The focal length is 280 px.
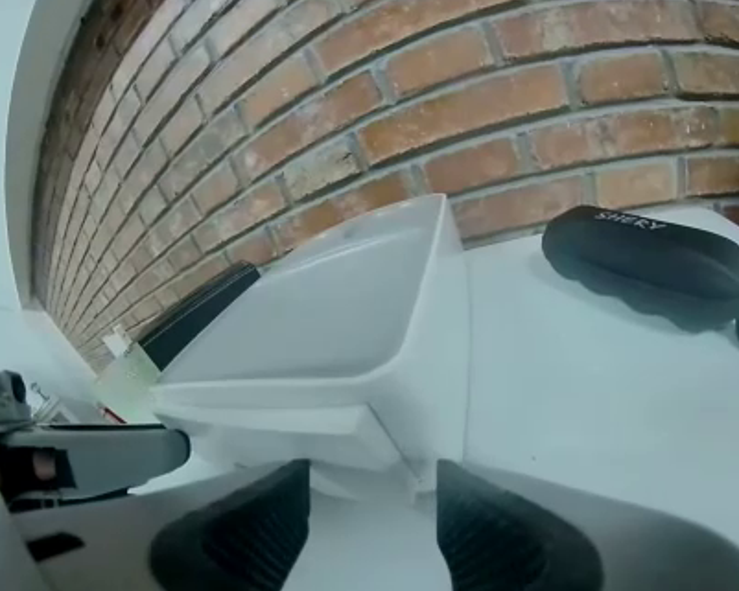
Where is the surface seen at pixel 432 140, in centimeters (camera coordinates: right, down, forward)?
(6.7, -17.1, 28.6)

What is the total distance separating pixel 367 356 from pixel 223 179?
42.1cm

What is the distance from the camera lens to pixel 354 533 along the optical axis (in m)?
0.107

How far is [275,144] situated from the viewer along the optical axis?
0.340 m

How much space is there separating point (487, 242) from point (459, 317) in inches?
7.42

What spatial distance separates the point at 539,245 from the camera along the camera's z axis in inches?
10.71

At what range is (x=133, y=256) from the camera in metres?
0.574

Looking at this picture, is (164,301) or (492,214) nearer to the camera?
(492,214)

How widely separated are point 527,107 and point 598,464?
310 mm

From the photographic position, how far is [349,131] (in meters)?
0.307

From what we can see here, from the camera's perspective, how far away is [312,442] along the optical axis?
104 mm

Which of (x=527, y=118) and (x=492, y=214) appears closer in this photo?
(x=527, y=118)

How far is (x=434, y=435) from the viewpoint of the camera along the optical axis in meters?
0.098

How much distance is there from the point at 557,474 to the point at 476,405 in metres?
0.058

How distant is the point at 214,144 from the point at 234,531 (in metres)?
0.462

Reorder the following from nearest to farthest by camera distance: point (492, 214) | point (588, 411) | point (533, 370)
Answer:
point (588, 411) → point (533, 370) → point (492, 214)

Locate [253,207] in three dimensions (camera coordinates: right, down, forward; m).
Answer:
(-0.174, -0.136, 0.401)

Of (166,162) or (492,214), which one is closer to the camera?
(492,214)

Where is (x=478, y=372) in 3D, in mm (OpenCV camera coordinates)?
(70, 49, 165)

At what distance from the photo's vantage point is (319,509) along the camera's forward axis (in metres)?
0.125

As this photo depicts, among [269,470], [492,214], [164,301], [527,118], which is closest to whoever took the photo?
[269,470]

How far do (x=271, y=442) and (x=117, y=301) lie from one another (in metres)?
1.008

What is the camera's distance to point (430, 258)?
0.145m
